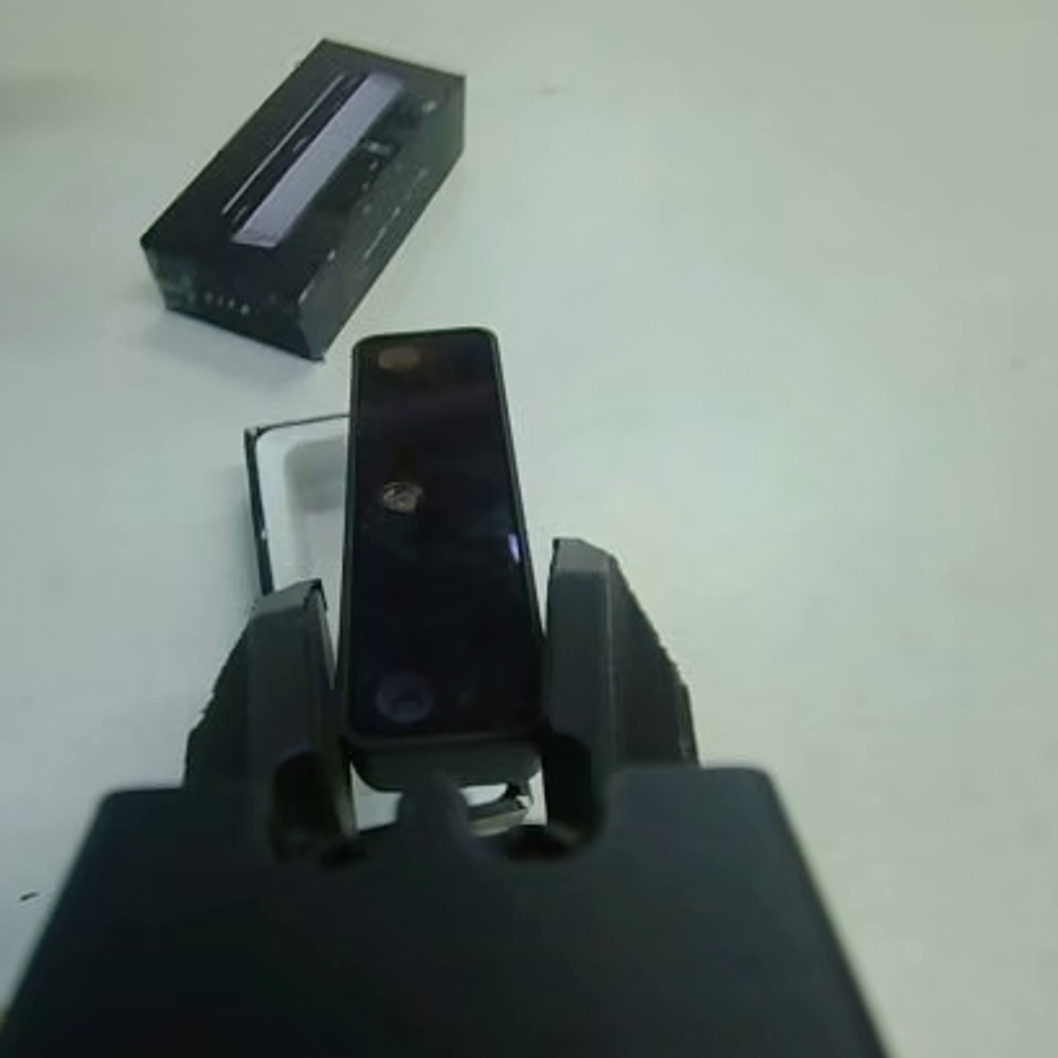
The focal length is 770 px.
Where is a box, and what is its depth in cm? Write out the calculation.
Position in the image: (278, 239)
Endpoints: (234, 137), (394, 247)
Span in pixels = sqrt((394 - 234)^2 + (247 - 137)^2) = 194 px
Real span ≈ 5.9 cm
Depth = focal length * real span / span in pixels = 770 * 5.9 / 194 = 23.4 cm
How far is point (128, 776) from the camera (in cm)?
17.9
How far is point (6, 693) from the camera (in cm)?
18.7
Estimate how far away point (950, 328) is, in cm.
25.1
